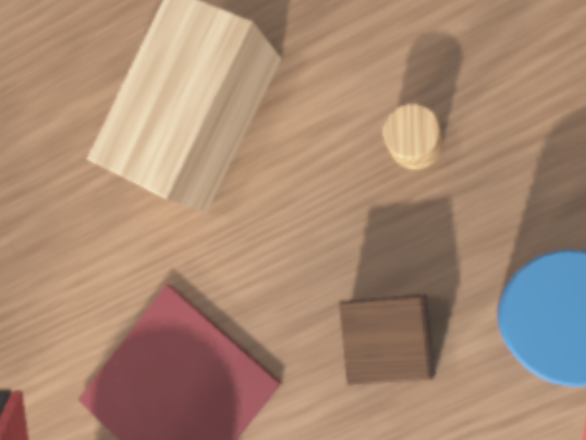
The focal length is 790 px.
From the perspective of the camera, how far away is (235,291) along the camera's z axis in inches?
11.68

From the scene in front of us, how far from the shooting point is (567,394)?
0.268 m

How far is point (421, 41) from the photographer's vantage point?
0.291m

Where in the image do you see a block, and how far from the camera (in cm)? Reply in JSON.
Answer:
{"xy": [387, 339], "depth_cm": 25.5}

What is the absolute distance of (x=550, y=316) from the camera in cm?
23.4

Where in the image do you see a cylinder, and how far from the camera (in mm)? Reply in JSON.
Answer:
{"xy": [414, 135], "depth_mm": 265}

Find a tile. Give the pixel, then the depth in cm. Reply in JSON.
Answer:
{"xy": [177, 392], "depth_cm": 29.2}

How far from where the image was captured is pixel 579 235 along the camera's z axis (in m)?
0.272

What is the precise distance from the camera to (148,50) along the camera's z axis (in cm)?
26.8

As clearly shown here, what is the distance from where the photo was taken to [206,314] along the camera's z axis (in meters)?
0.298

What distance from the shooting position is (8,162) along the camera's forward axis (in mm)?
325
